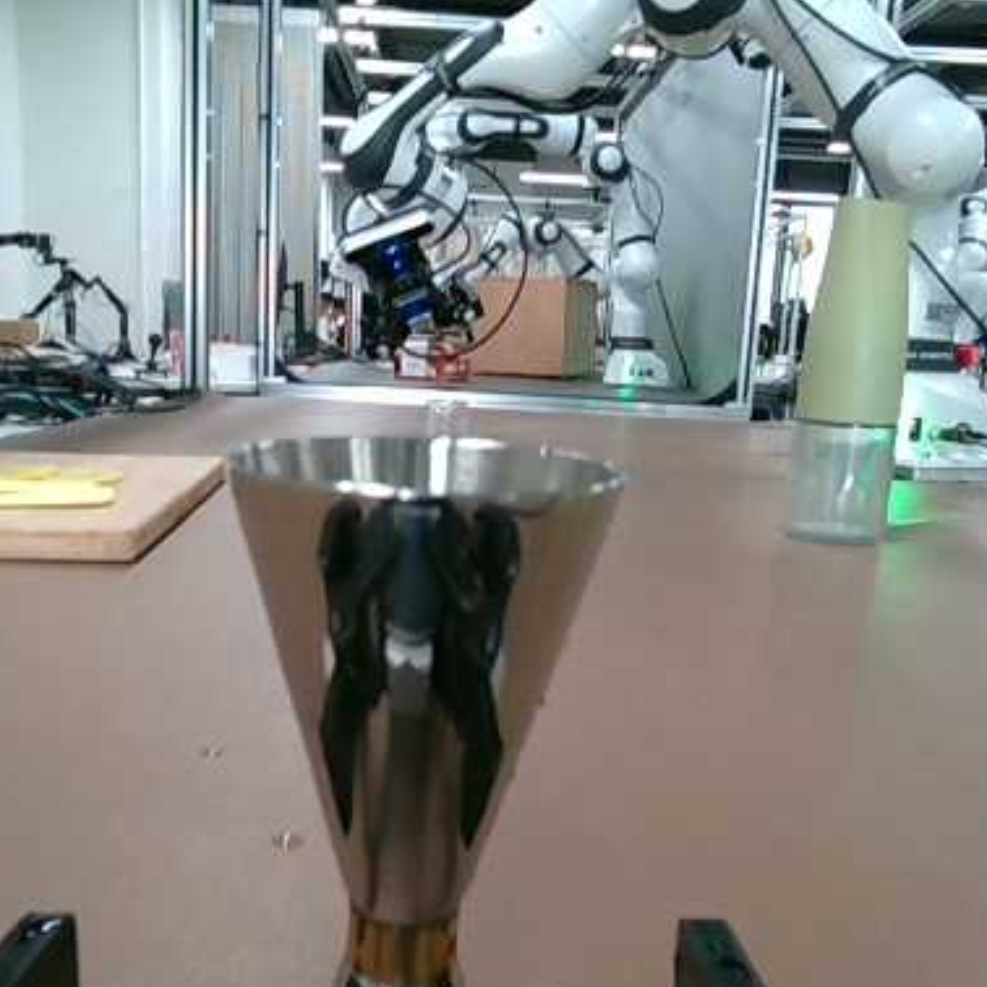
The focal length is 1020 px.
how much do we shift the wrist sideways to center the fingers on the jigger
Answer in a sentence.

It comes to 0.8 centimeters right.

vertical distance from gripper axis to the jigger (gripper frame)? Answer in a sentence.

Moving 6.6 centimeters up aligns it.

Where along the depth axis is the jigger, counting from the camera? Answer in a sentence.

The depth is 10.6 centimeters.

